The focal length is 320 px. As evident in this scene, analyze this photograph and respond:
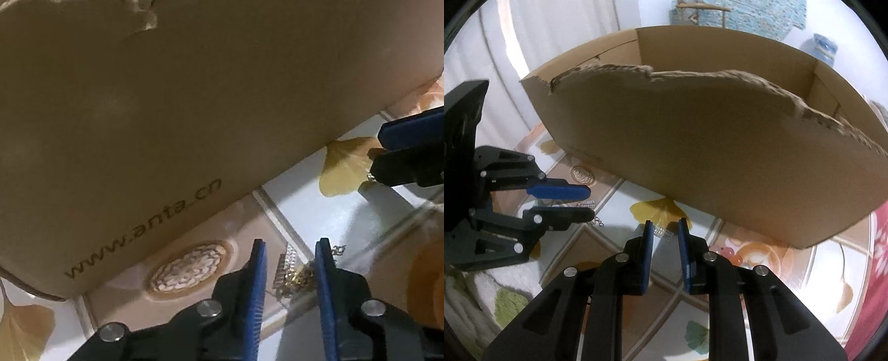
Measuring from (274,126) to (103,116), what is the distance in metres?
0.069

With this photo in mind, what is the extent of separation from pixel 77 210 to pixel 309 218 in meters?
0.096

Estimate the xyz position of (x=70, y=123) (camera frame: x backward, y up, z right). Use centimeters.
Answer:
(-7.2, 1.3, -3.8)

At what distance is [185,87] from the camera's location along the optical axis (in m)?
0.084

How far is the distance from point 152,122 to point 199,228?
0.219ft

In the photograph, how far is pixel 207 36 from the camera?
3.01 inches

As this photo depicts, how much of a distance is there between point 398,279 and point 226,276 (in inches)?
2.89

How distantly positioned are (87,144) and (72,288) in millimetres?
73

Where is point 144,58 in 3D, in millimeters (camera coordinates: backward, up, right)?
(-71, 29, -20)

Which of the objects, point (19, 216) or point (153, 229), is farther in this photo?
point (153, 229)

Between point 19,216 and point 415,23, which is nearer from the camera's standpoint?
point 19,216

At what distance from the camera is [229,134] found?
4.35 inches

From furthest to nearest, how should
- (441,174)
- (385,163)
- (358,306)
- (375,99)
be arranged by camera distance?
(375,99)
(385,163)
(441,174)
(358,306)

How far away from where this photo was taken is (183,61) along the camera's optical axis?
7.8 cm

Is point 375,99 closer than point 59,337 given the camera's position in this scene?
No

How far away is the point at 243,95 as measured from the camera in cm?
10.0

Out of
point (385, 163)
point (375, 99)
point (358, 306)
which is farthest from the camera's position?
point (375, 99)

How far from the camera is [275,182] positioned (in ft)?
0.497

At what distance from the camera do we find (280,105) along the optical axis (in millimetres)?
114

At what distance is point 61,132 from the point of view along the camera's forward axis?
0.238 ft

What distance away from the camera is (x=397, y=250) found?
0.397 ft

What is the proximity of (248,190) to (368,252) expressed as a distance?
0.198 ft

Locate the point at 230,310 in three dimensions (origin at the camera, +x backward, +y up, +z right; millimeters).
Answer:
(-83, -36, 1)
